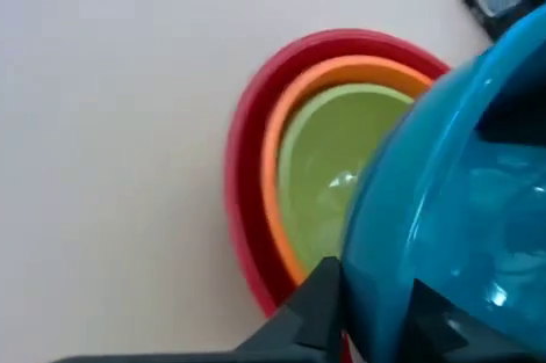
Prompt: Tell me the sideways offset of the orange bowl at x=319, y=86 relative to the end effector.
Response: 1.3 cm to the left

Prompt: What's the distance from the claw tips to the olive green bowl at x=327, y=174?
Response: 17.3 cm

